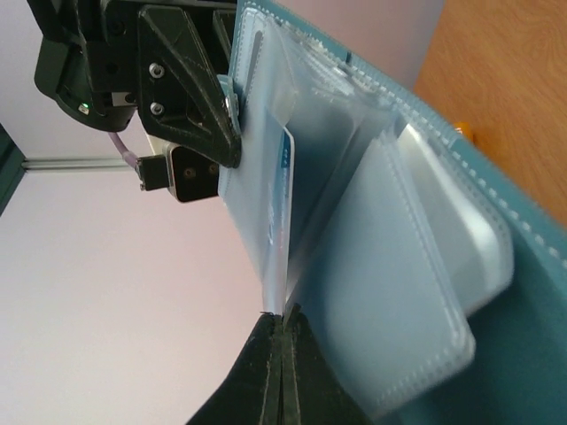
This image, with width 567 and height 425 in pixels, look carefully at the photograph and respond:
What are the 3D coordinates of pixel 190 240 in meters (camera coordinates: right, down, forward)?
(-0.203, 0.068, 0.778)

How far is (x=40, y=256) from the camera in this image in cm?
74.8

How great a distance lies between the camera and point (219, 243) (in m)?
0.774

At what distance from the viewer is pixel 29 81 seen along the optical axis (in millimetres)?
740

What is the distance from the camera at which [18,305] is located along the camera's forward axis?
68.2 cm

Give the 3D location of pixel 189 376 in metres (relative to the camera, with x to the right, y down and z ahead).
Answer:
(-0.162, 0.296, 0.610)

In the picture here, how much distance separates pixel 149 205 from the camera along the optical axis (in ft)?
2.733

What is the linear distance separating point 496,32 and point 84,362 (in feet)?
2.745

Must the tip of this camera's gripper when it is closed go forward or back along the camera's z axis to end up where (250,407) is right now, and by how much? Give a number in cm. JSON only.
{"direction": "back", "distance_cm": 4.1}

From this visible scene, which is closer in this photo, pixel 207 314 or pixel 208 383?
pixel 208 383

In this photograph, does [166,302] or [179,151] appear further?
[166,302]

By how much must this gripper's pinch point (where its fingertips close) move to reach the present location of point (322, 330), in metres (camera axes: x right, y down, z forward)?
(0.011, 0.000, 0.003)

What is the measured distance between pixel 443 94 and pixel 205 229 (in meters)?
0.554

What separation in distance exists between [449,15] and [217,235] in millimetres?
609

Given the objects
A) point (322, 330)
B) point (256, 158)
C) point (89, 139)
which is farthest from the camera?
point (89, 139)

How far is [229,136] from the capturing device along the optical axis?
14.5 cm

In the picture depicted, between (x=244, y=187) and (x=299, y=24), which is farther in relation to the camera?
(x=244, y=187)

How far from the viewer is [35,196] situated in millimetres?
852

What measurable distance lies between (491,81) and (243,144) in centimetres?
46.7

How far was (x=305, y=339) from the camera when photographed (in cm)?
7.7

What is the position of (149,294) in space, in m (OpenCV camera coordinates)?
(-0.266, 0.171, 0.700)

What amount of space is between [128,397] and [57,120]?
0.647 m

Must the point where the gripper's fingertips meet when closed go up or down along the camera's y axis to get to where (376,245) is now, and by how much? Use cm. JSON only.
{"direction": "up", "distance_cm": 2.5}

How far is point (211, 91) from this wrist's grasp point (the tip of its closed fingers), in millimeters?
105

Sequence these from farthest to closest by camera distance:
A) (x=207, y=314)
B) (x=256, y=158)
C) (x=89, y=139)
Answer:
(x=89, y=139) > (x=207, y=314) > (x=256, y=158)

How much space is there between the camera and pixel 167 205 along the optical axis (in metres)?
0.833

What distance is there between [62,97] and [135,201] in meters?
0.619
